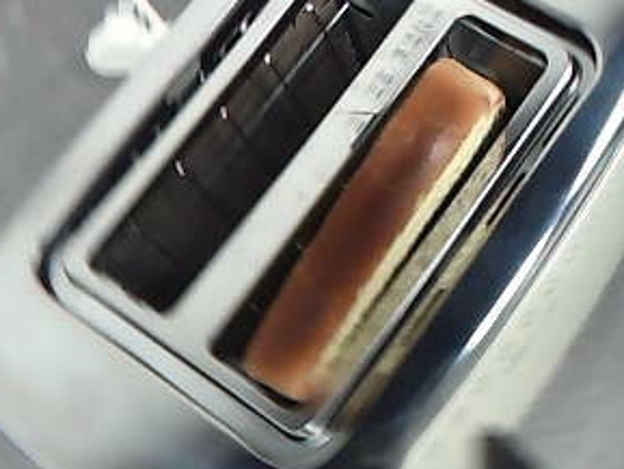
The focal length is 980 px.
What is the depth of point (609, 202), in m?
0.342
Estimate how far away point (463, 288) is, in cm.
29.3
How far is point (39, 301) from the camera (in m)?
0.302
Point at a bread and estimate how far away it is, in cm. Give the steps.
Pixel: (430, 139)
Opposite edges: (274, 391), (472, 71)
Size in pixels = √((472 - 274)² + (391 - 71)²) = 376 px
Real size ≈ 10.9 cm
Depth = focal length × real size / size in pixels = 980 × 10.9 / 376 = 28.4 cm
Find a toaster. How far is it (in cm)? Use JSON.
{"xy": [119, 301], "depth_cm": 30.3}
